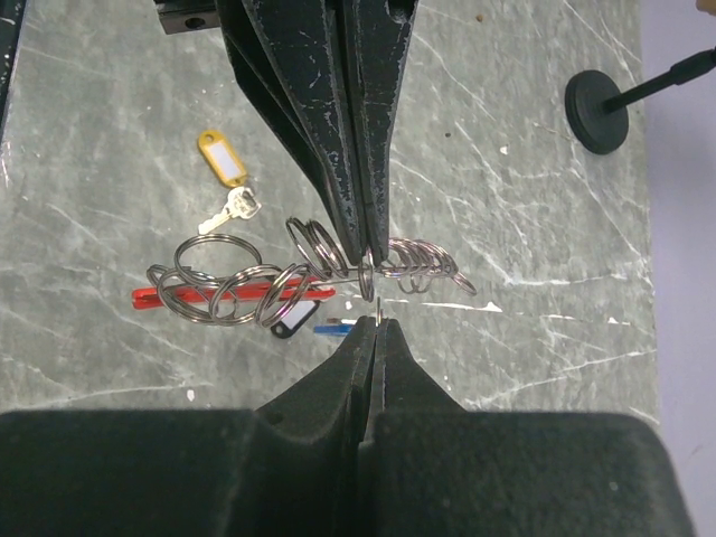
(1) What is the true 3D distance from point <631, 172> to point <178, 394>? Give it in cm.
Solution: Just about 61.3 centimetres.
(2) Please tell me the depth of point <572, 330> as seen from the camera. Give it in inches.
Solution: I'd estimate 21.4 inches.
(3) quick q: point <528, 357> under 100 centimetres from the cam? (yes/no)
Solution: Yes
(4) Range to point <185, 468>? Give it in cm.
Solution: 3.2 centimetres.
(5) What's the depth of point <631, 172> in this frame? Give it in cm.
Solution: Roughly 63.2 centimetres.
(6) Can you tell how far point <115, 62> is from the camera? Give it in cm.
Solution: Depth: 36.9 centimetres.
